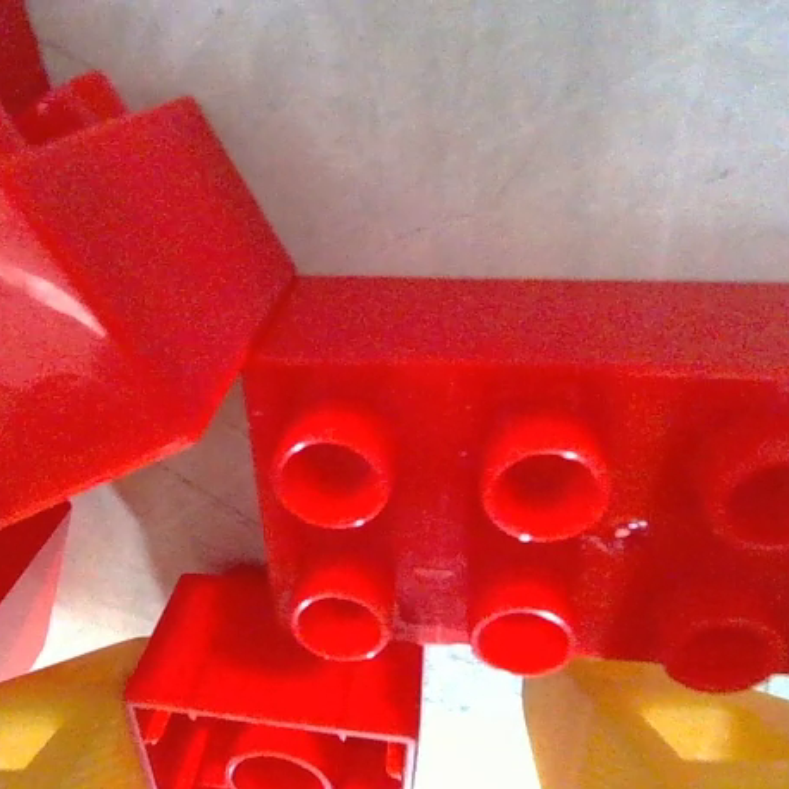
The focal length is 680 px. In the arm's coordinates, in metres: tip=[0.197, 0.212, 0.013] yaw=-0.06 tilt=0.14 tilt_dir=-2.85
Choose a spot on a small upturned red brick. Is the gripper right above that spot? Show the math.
Small upturned red brick: at (279, 733)
Spot straight below the gripper: (349, 670)
Offset right in the picture ≈ -0.006 m
Offset up in the picture ≈ 0.009 m, ignoring height (the point only appears below the landing spot because of the viewpoint)
Picture right, in the arm's axes = (cos(yaw), sin(yaw)) = (cos(-0.06), sin(-0.06)) = (0.998, -0.060)
Picture up, in the arm's axes = (-sin(yaw), cos(yaw)) = (0.060, 0.998)
Move = offset right · picture right + offset up · picture up = -0.006 · (0.998, -0.060) + 0.009 · (0.060, 0.998) = (-0.005, 0.009) m
Goal = tip + move = (0.197, 0.212) + (-0.005, 0.009) = (0.192, 0.221) m
Distance to move = √((-0.005)² + 0.009²) = 0.010 m
Lined up (within 0.02 m)? 0.010 < 0.02, so yes
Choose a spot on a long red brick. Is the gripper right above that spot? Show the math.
Long red brick: at (571, 484)
Spot straight below the gripper: (349, 670)
Offset right in the picture ≈ 0.019 m
Offset up in the picture ≈ 0.045 m
Picture right, in the arm's axes = (cos(yaw), sin(yaw)) = (cos(-0.06), sin(-0.06)) = (0.998, -0.060)
Picture up, in the arm's axes = (-sin(yaw), cos(yaw)) = (0.060, 0.998)
Move = offset right · picture right + offset up · picture up = 0.019 · (0.998, -0.060) + 0.045 · (0.060, 0.998) = (0.022, 0.044) m
Goal = tip + move = (0.197, 0.212) + (0.022, 0.044) = (0.219, 0.256) m
Distance to move = √(0.022² + 0.044²) = 0.049 m
Lined up (within 0.02 m)? 0.049 ≥ 0.02, so no
